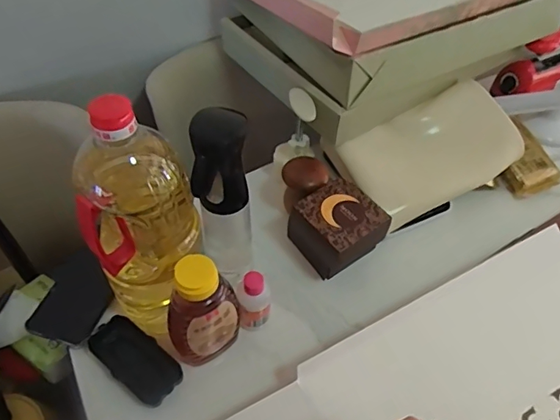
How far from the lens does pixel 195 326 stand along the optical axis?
1.506 feet

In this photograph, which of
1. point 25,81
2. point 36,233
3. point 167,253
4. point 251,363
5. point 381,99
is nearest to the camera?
point 167,253

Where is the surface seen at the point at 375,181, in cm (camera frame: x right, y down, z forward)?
(13.1, -4.0, 64.4)

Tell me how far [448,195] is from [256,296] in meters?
0.313

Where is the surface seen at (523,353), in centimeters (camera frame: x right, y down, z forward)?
(26.9, 15.8, 51.8)

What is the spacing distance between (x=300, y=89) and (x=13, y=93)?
1.470ft

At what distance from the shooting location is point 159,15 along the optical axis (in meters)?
0.742

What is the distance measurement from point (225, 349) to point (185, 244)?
0.144 meters

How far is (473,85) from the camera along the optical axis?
25.99 inches

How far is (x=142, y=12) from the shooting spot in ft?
2.345

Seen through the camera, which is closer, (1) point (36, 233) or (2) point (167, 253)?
(2) point (167, 253)

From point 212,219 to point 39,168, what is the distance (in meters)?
0.396

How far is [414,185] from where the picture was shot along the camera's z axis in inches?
25.46

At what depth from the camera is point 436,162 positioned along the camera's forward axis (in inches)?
25.77

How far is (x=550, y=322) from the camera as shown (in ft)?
1.763

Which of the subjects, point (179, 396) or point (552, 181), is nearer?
point (179, 396)

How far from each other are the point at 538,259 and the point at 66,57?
2.334 feet

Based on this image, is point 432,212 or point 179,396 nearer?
point 179,396

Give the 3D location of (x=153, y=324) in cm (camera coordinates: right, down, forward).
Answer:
(-14.6, 13.2, 54.1)

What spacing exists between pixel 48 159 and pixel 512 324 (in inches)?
27.79

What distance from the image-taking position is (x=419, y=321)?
517 mm

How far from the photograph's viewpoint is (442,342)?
0.514 metres

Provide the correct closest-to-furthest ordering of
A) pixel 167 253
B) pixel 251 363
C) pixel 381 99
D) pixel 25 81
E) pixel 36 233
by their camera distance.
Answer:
1. pixel 167 253
2. pixel 251 363
3. pixel 381 99
4. pixel 25 81
5. pixel 36 233
